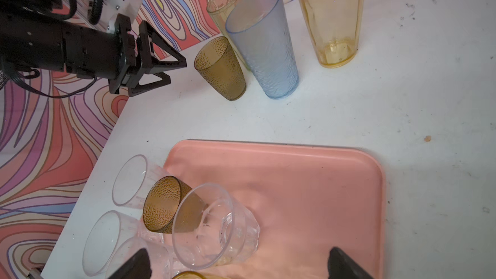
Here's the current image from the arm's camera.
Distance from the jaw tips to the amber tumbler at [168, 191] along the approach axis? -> about 155 millimeters
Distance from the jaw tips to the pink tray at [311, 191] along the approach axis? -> about 137 millimeters
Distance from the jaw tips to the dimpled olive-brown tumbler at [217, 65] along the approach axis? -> about 294 millimeters
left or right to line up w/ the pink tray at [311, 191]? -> right
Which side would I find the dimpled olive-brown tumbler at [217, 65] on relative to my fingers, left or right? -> left
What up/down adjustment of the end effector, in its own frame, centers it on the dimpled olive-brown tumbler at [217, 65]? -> up: 62 millimeters
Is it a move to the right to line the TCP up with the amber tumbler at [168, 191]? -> no
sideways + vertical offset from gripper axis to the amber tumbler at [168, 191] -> left: 92 millimeters, down: 83 millimeters
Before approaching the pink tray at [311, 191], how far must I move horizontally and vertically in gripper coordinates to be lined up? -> right: 102 millimeters, down: 70 millimeters
